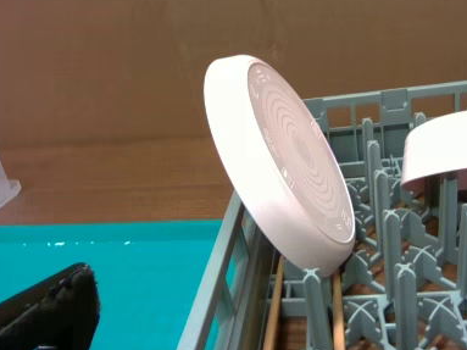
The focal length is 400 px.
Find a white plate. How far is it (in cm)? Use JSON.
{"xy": [281, 166], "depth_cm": 24.3}
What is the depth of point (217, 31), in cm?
60.4
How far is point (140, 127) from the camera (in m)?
0.71
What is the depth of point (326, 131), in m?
0.47
